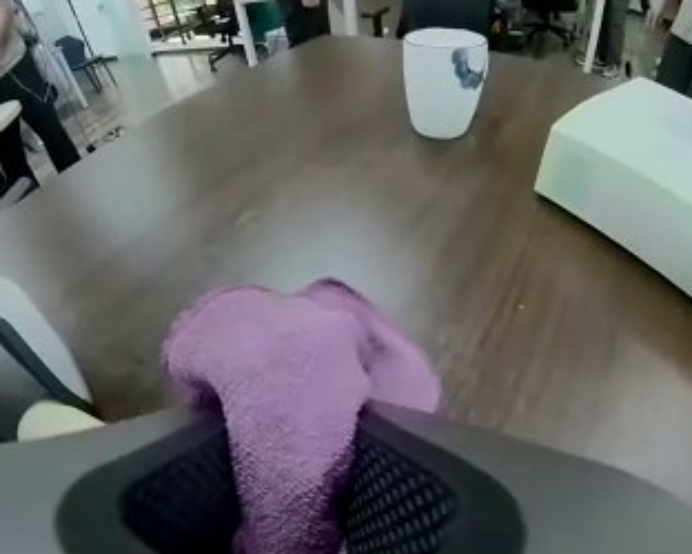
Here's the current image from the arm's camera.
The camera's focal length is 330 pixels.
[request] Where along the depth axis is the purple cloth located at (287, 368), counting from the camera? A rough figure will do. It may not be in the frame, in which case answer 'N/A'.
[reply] roughly 9 cm
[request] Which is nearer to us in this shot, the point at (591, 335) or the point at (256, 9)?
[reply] the point at (591, 335)
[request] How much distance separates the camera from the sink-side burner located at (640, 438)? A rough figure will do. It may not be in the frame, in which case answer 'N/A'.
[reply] N/A
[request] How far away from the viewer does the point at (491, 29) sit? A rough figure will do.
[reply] roughly 134 cm
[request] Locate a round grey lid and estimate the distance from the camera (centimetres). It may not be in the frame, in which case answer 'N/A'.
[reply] N/A
